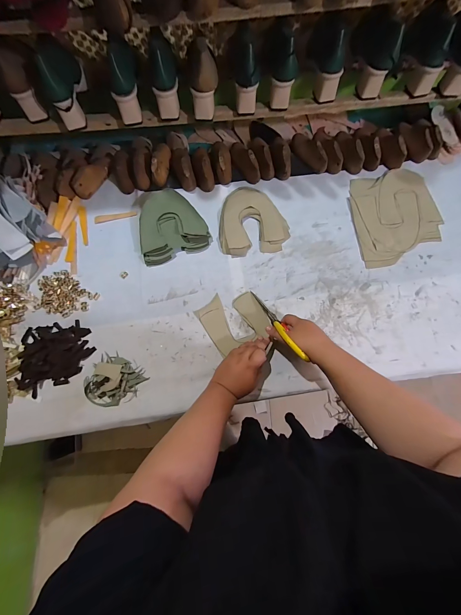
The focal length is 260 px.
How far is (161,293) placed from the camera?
0.64 metres

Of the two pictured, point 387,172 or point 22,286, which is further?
point 387,172

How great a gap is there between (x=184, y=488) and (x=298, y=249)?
55.4 centimetres

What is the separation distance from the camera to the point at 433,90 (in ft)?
2.20

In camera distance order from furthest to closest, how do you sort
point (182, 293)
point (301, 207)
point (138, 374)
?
point (301, 207)
point (182, 293)
point (138, 374)

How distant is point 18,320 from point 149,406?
1.249 feet

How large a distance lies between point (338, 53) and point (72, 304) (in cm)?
83.3

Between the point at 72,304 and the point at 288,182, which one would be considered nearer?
the point at 72,304

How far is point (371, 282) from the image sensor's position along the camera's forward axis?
24.97 inches

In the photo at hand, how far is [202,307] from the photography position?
62.2 cm

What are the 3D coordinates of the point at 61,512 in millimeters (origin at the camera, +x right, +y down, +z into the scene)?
(-767, 930, 1182)

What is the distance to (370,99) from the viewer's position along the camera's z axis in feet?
2.16

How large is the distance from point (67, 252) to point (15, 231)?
0.362 ft

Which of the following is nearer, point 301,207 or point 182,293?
point 182,293

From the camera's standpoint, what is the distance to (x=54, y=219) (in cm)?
67.5

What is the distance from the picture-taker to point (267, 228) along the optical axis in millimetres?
666

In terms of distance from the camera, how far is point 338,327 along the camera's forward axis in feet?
1.98

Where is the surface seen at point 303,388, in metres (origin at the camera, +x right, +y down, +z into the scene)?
(0.158, 0.176, 0.563)

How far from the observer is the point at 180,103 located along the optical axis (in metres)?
0.64

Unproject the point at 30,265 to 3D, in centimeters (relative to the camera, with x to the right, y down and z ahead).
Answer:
(-49.6, -10.5, 64.5)

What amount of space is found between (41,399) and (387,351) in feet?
2.54

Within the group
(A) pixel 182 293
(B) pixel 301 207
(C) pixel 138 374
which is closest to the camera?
(C) pixel 138 374

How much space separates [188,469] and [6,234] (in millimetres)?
636
